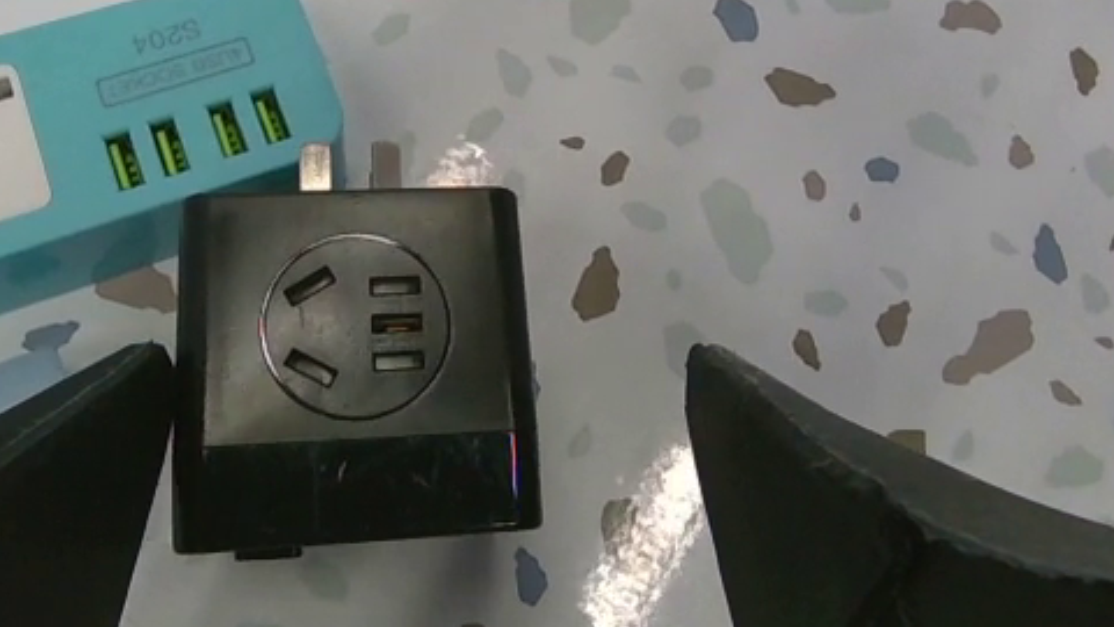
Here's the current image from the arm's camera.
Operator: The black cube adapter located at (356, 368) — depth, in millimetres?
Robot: 143 millimetres
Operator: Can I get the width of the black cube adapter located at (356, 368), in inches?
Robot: 2.2 inches
